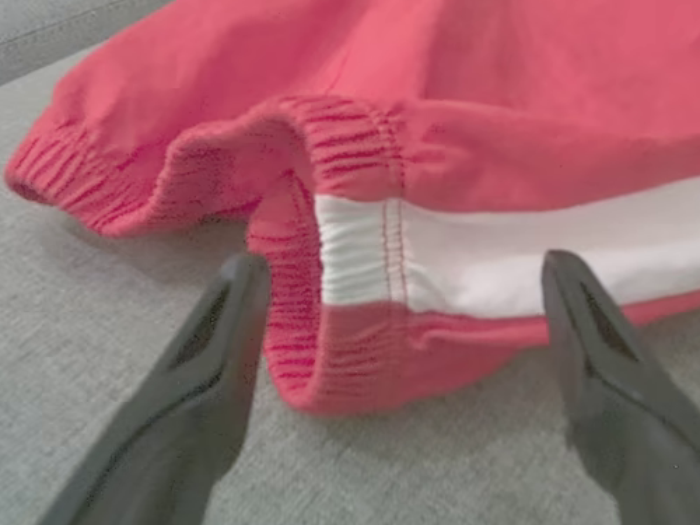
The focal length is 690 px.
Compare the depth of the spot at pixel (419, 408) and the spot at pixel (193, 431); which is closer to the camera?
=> The spot at pixel (193, 431).
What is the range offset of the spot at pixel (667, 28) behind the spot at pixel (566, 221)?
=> 97mm.
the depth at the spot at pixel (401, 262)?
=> 134mm.
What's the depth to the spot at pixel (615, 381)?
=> 80mm.
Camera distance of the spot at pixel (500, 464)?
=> 145mm.
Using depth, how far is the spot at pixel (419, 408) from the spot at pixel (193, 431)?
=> 87mm.
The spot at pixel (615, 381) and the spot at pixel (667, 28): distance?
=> 219mm.
